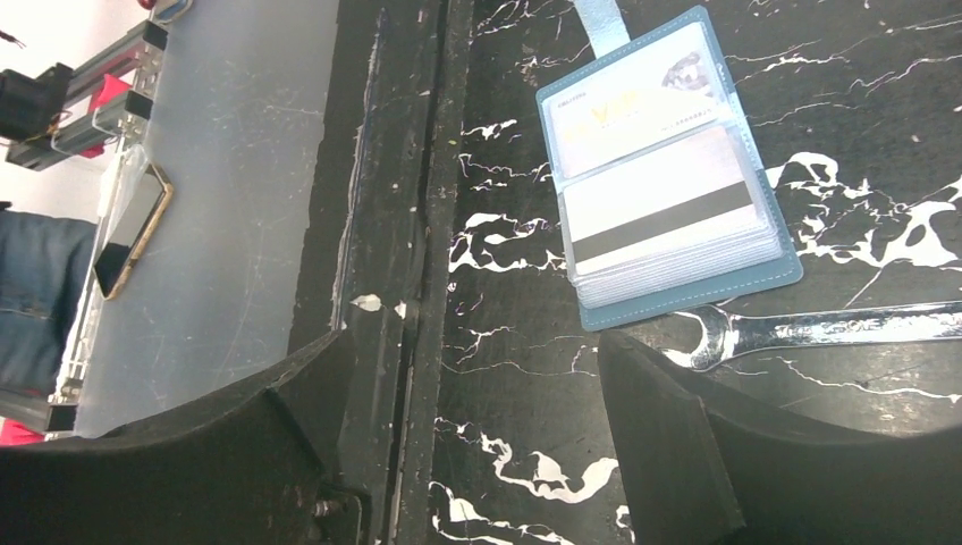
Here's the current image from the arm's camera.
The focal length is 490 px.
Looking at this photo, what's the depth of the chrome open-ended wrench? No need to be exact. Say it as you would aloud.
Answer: Twenty-three centimetres.
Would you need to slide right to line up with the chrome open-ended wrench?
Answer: Yes.
